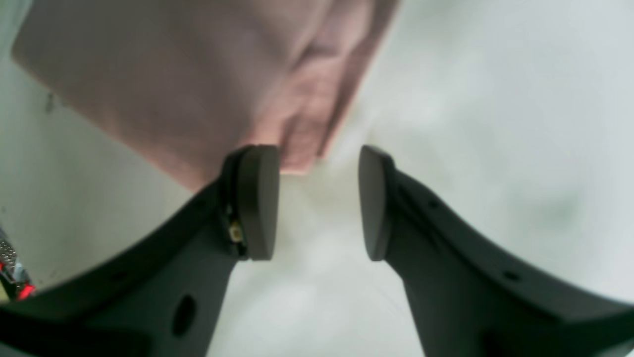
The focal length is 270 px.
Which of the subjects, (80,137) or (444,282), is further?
(80,137)

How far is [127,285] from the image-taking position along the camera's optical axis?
52 millimetres

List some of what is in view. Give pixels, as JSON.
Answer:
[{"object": "T-shirt", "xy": [198, 74]}]

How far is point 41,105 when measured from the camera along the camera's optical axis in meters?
0.183

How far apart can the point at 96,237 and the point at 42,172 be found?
0.191 ft

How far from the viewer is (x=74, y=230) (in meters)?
0.188

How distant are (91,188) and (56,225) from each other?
0.121ft

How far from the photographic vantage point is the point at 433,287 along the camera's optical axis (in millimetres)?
69

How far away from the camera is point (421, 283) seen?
7.5cm

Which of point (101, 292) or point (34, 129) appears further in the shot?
point (34, 129)

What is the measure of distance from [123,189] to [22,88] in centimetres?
9.7

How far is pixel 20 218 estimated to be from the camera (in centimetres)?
18.7

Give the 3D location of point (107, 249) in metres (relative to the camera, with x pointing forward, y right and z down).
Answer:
(0.190, -0.148, 0.050)

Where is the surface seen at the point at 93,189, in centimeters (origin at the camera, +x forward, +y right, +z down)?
(18.7, -15.6, 0.7)

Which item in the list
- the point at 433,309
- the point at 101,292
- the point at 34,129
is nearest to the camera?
the point at 101,292

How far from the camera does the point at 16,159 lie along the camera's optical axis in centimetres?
18.5

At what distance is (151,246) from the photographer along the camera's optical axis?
0.210ft
